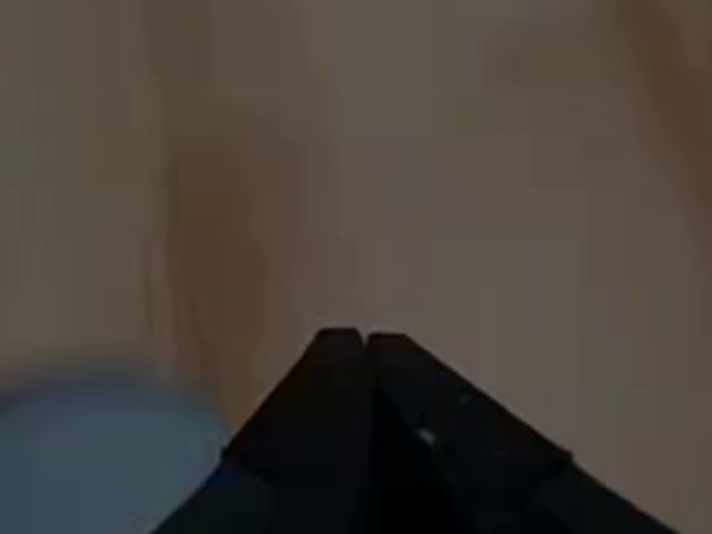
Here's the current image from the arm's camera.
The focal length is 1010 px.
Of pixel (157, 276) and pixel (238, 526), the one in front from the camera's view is pixel (238, 526).
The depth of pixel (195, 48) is 28.7 cm.
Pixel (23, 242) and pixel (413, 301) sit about 10.5 cm from each other.
